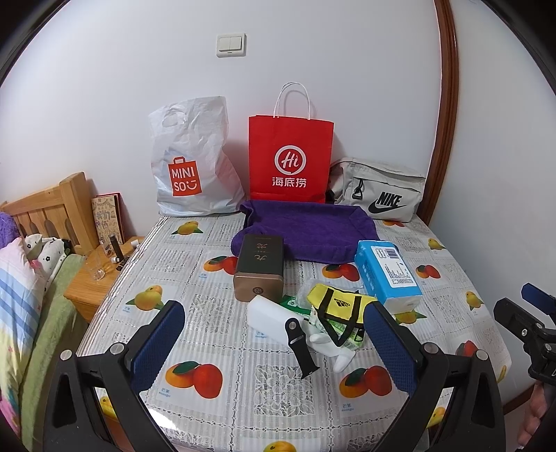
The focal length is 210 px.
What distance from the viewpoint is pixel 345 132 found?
0.62 m

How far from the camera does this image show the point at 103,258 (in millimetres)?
646

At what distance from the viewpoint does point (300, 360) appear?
0.26 meters

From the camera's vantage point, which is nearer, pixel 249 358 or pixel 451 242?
pixel 249 358

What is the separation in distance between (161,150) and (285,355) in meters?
0.53

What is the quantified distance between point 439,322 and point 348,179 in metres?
0.47

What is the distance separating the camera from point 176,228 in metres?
0.53

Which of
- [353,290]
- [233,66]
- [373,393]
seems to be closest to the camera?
[373,393]

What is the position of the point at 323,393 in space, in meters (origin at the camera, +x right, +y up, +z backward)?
(0.066, -0.208, -0.232)

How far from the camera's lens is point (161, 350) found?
7.5cm

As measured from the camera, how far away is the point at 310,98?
0.56 m

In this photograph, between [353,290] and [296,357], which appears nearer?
[296,357]

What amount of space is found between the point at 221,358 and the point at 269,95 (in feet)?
2.24

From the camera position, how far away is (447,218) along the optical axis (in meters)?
0.65

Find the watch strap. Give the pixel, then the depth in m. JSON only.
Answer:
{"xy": [300, 347], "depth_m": 0.260}

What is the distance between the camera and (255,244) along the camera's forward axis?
39.5cm

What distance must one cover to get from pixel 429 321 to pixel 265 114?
700 millimetres

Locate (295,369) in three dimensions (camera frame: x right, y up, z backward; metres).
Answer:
(0.030, -0.183, -0.265)
